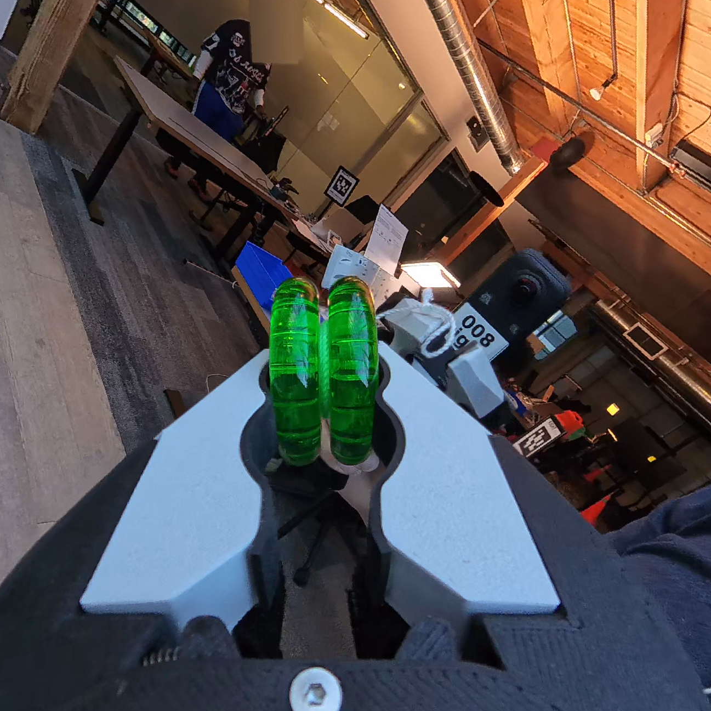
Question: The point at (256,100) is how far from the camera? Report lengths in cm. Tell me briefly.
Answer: The point at (256,100) is at a depth of 426.6 cm.

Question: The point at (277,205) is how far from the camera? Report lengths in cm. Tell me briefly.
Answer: The point at (277,205) is at a depth of 305.3 cm.

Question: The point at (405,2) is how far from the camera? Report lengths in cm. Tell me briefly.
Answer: The point at (405,2) is at a depth of 491.4 cm.

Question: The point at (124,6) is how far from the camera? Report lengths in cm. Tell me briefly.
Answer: The point at (124,6) is at a depth of 460.0 cm.

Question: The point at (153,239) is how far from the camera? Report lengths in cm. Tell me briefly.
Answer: The point at (153,239) is at a depth of 302.6 cm.

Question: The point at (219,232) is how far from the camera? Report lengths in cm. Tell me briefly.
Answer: The point at (219,232) is at a depth of 417.1 cm.

